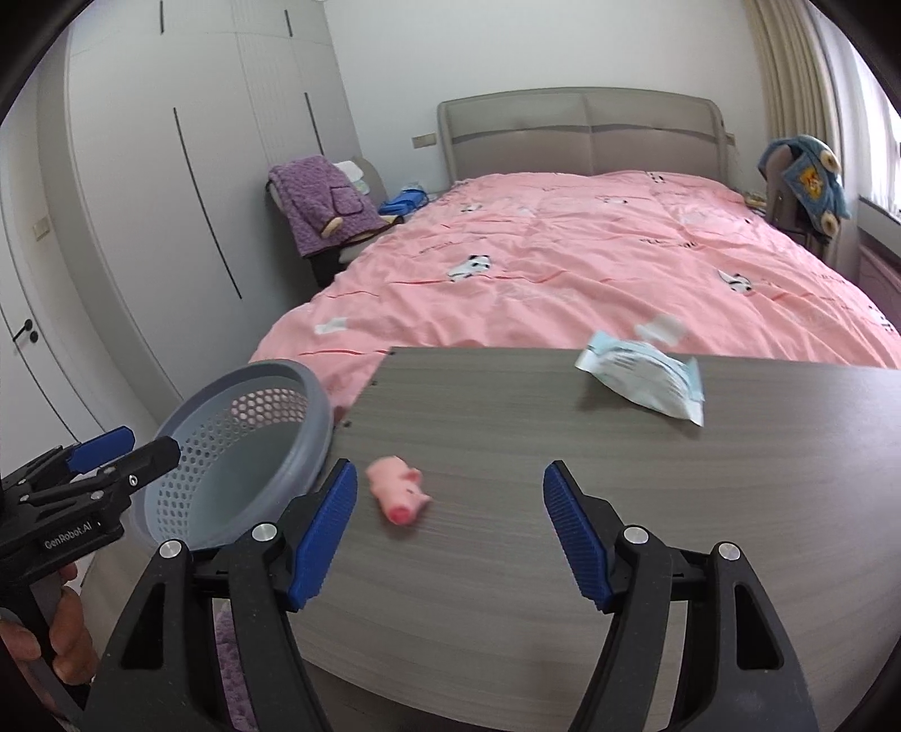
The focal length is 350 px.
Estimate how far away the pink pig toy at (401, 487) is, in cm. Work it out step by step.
Actual span ~ 3.2 cm
Opposite edges: (377, 502), (421, 476)
Span in pixels = sqrt((421 - 377)**2 + (502 - 476)**2) = 51 px
Distance from the camera = focal length * actual span / span in pixels = 350 * 3.2 / 51 = 22.0 cm
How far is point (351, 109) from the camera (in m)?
1.935
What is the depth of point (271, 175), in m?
1.212
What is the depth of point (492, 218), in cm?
101.8
